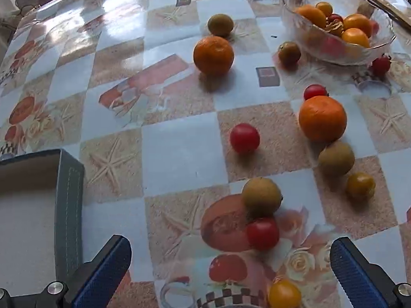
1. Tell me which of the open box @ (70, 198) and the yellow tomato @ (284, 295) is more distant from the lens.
open box
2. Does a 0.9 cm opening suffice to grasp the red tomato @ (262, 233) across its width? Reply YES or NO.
NO
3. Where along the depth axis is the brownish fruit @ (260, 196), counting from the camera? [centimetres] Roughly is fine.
15
